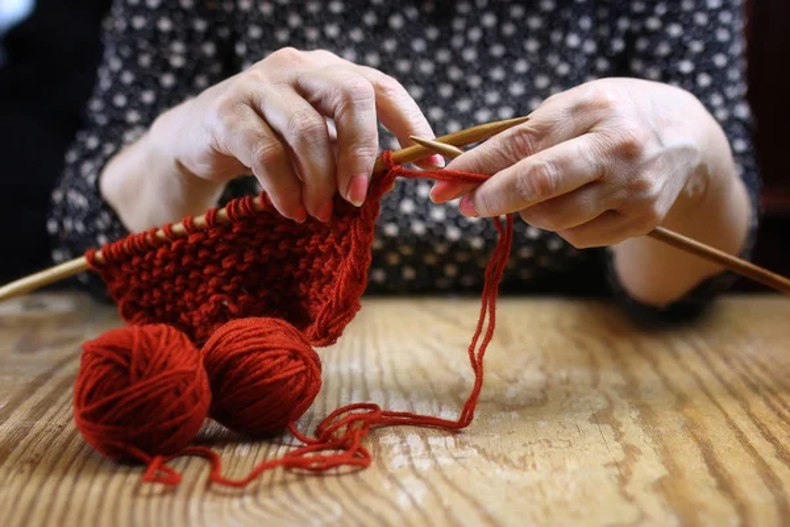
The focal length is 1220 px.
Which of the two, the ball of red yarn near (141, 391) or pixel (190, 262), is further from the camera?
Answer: Pixel (190, 262).
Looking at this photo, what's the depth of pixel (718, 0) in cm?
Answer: It's about 80 cm away.
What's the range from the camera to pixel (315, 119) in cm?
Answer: 58 cm from the camera.
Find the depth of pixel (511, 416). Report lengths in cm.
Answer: 61 cm, roughly.
